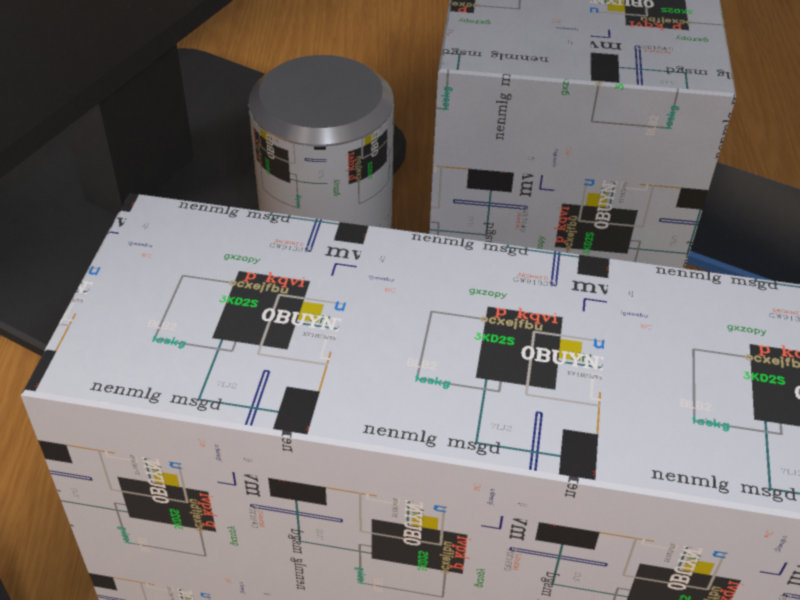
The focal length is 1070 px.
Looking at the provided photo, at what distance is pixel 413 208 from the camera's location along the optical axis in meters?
0.547

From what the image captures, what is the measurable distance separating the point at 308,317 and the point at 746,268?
1.135 ft

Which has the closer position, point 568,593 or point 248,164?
point 568,593

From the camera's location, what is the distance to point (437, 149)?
0.351 metres

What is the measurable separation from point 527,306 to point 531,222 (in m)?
0.152

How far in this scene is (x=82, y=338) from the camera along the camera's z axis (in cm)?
21.3

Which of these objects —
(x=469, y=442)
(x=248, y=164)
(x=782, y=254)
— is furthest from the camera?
(x=248, y=164)

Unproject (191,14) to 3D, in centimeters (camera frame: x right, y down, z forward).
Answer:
(-9.6, -13.1, 49.2)

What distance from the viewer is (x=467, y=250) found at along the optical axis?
0.761 ft

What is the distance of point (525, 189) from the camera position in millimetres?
359

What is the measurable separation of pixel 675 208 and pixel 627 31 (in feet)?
0.197

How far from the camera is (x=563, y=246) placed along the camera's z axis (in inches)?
14.78

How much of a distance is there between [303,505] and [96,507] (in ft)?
0.159

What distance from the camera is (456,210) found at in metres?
0.369

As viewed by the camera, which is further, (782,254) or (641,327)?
(782,254)

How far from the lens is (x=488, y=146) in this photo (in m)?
0.347

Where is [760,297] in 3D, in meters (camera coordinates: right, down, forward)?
(0.075, -0.001, 0.224)

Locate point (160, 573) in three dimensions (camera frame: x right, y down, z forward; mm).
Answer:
(-55, 63, 246)

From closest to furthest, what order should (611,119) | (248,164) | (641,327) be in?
1. (641,327)
2. (611,119)
3. (248,164)

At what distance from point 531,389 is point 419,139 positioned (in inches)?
15.55

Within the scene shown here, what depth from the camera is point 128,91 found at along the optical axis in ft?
1.602

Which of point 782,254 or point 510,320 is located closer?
point 510,320

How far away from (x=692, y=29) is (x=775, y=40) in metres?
0.349
